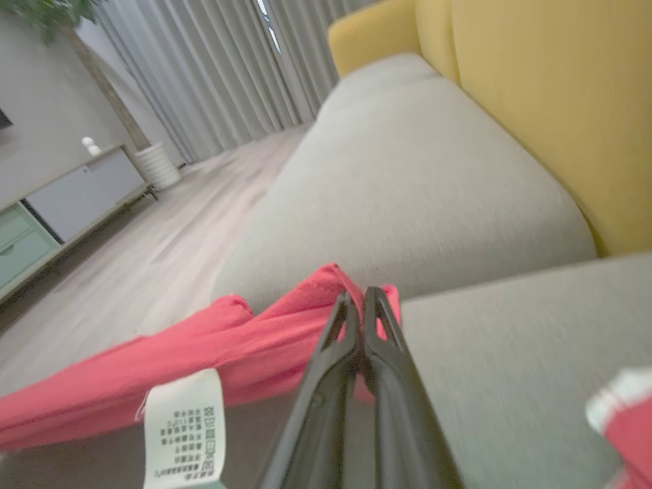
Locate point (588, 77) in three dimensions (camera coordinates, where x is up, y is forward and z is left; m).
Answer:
(0.190, 0.356, -0.294)

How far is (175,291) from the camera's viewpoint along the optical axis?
1.387m

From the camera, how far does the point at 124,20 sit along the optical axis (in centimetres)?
325.3

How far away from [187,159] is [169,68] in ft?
2.858

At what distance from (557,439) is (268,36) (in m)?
3.627

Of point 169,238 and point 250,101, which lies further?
point 250,101

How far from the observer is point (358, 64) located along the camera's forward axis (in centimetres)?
235.7

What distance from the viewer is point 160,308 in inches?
51.85

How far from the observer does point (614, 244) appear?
363 mm

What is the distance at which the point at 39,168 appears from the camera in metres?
2.447

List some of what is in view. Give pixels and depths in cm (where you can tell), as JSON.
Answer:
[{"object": "garment", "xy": [195, 353]}, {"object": "low cabinet", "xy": [25, 218], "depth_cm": 196.9}, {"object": "white care label", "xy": [185, 428]}]

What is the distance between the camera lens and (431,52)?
164.2cm

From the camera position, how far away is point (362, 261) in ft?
1.421

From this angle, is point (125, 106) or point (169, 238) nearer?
point (169, 238)

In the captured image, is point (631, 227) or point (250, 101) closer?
point (631, 227)

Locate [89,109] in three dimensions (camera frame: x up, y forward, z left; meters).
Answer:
(1.105, 2.963, 1.931)

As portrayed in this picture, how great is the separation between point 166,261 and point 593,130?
5.636 feet

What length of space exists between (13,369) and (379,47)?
8.414ft
